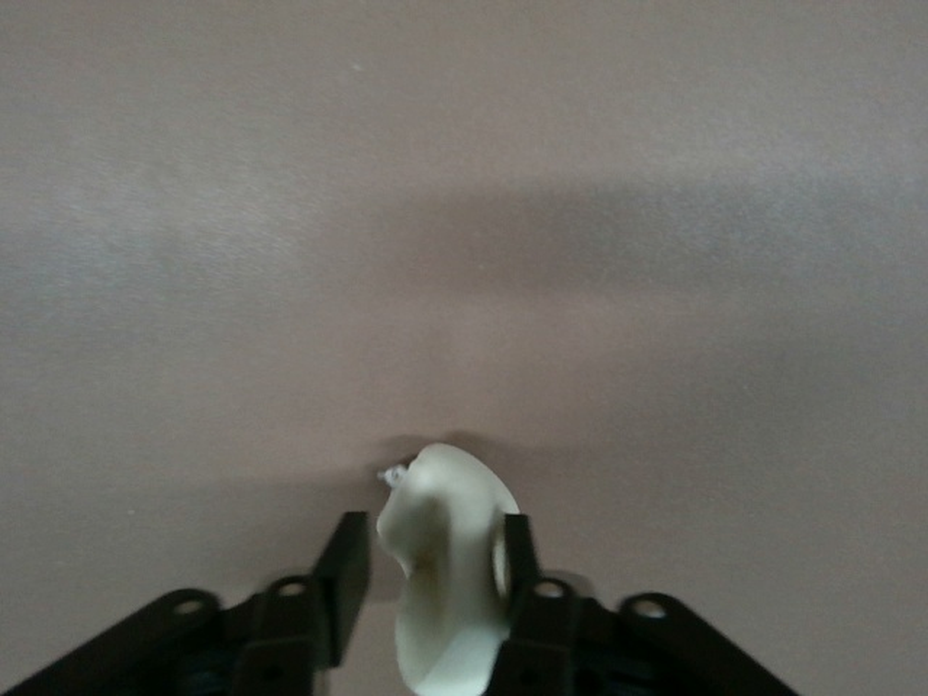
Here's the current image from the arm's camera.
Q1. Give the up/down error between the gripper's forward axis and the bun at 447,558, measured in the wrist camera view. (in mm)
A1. Up 11 mm

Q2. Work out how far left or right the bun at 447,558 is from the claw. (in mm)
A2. Right 5 mm

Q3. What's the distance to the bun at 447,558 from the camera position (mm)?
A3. 146 mm

